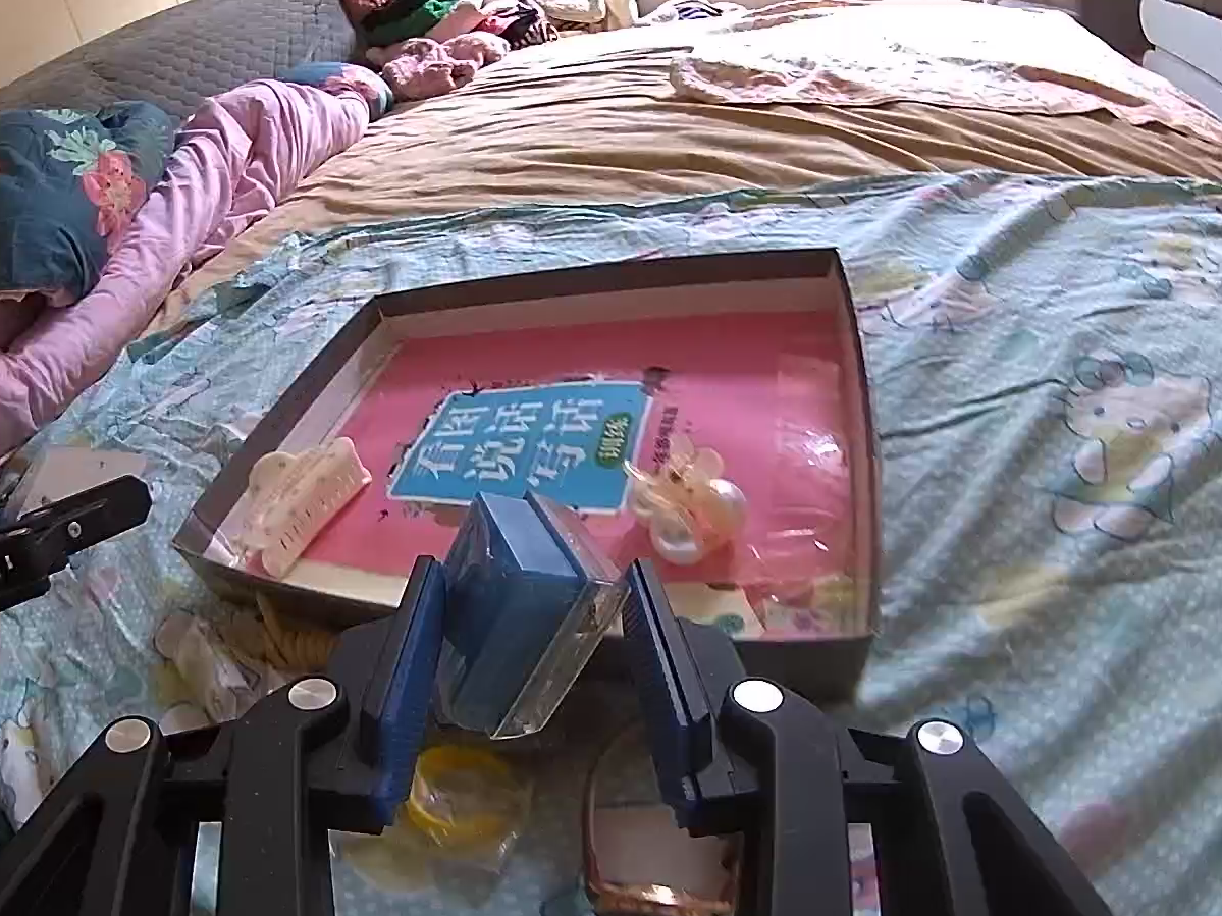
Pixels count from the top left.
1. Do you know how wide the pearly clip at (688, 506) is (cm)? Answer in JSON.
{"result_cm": 3}
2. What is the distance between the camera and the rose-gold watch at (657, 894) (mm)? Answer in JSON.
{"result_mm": 122}
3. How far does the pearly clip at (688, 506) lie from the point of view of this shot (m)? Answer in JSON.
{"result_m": 0.22}
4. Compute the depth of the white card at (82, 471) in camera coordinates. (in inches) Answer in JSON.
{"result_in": 8}
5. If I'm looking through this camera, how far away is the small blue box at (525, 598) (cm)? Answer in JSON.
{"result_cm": 10}
